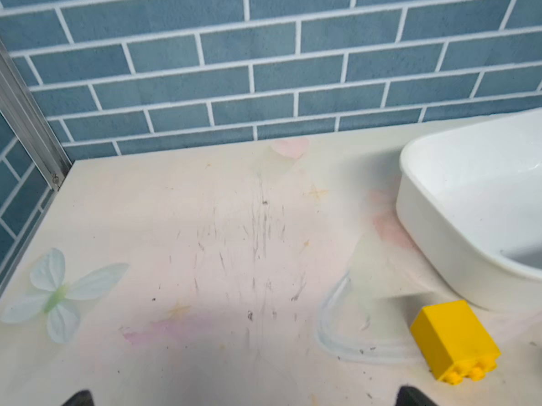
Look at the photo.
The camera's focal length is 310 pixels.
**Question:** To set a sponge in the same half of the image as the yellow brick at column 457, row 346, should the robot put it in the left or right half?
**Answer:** right

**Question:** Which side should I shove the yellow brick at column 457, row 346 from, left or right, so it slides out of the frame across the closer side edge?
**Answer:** left

